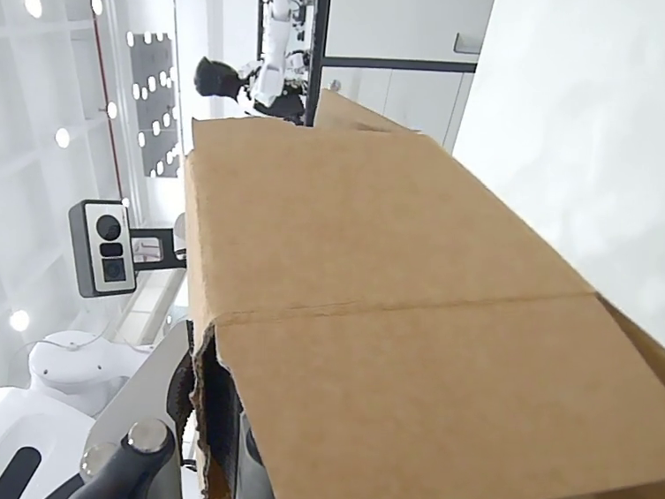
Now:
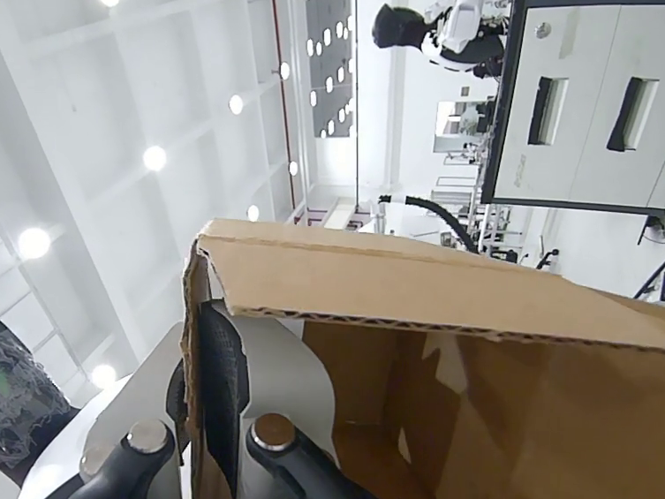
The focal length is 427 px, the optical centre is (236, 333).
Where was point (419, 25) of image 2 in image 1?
[235, 79]
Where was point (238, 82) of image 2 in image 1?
[64, 116]
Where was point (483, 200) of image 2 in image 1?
hidden
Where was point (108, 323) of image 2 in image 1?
out of view
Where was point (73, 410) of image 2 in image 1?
out of view
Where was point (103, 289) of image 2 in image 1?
out of view
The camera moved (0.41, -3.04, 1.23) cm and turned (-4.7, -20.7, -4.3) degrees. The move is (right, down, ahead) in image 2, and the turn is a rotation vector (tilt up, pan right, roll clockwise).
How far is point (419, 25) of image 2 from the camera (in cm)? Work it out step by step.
Match in image 1: (235, 79)
Lens distortion: too large to triangulate
Depth by eye: about 186.5 cm
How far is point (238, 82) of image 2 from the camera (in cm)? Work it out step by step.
Match in image 1: (64, 116)
Lens distortion: too large to triangulate
Depth by eye: about 611.2 cm
